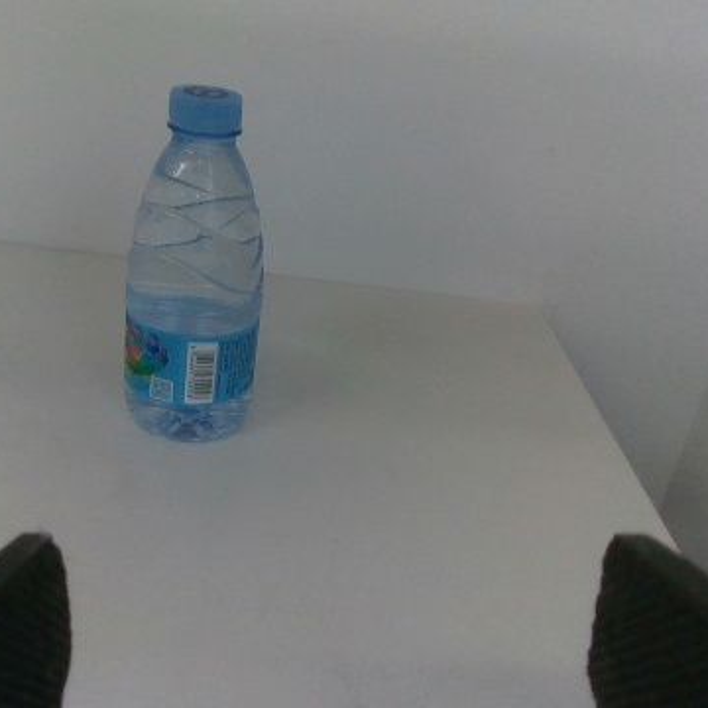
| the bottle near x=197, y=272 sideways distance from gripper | 5.0 centimetres left. |
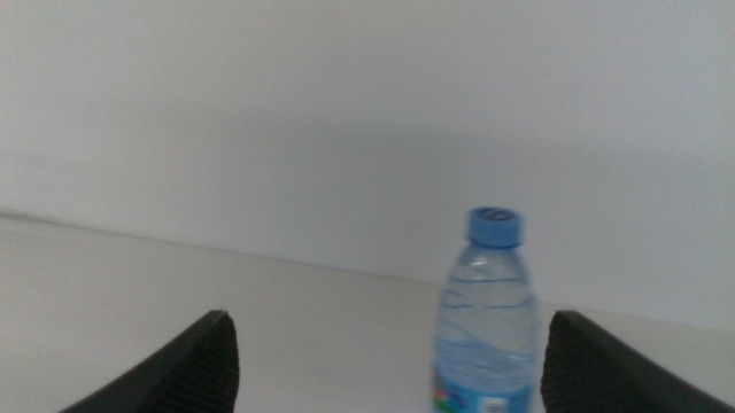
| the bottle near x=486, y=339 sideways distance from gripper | 6.8 centimetres right. |
